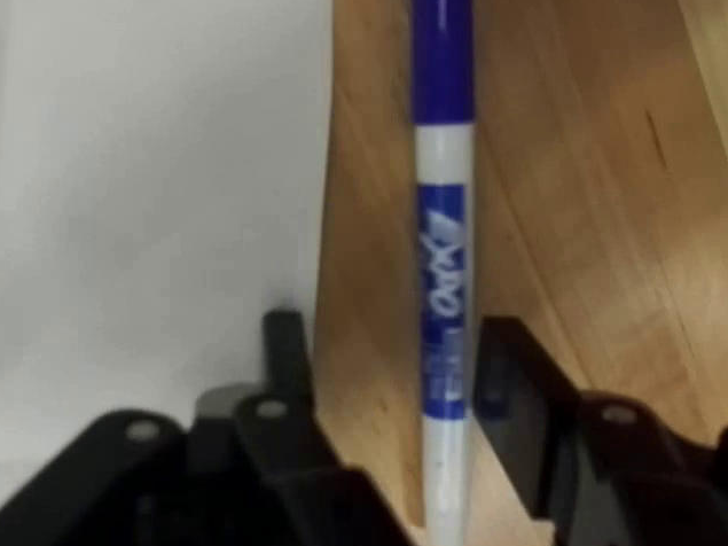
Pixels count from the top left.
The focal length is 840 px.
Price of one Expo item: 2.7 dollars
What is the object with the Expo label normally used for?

It is a marker normally used for writing or drawing on whiteboards.

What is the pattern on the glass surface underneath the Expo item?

It's wood grain; the surface isn't glass.

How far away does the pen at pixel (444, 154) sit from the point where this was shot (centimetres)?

17

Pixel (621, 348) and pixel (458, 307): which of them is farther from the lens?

pixel (621, 348)

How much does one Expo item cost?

One Expo item costs 2.7 dollars.

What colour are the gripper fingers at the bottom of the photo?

The gripper fingers are black.

